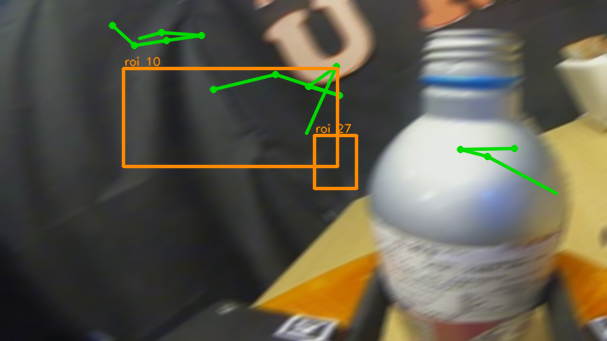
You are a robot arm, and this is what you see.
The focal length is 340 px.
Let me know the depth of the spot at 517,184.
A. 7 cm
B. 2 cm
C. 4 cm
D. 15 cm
A
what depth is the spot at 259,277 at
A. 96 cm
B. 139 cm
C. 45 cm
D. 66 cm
A
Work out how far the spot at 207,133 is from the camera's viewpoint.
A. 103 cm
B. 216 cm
A
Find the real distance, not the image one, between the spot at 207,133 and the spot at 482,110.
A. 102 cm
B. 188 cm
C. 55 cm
A
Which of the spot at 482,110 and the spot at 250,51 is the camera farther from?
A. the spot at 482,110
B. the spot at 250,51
B
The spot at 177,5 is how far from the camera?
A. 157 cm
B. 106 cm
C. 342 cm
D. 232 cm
B
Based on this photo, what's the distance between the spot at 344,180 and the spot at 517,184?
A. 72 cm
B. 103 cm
B
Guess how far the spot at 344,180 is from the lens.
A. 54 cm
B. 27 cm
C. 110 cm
C
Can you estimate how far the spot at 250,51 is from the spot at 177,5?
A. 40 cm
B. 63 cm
A
